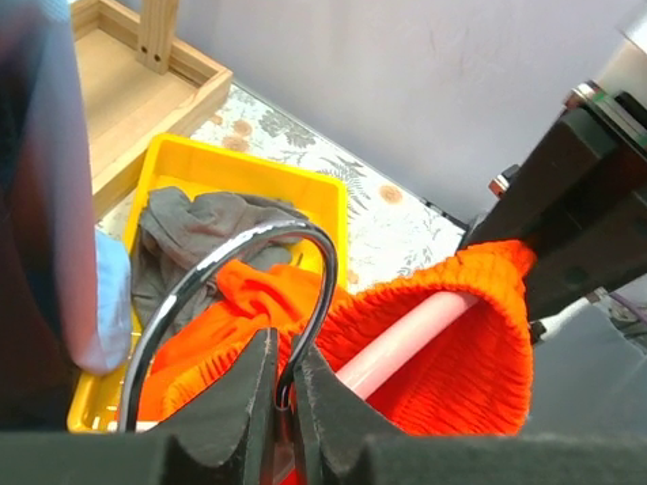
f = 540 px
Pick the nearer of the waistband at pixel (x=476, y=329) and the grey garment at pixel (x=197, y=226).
The waistband is in front.
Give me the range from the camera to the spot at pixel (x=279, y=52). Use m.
Estimated at 0.824 m.
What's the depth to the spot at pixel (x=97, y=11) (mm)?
It's about 773 mm away.
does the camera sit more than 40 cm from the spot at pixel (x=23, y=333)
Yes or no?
No
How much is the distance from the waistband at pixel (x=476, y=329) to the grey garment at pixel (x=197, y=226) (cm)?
roughly 38.1 cm
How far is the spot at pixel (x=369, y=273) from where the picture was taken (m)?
I'd say 0.703 m.
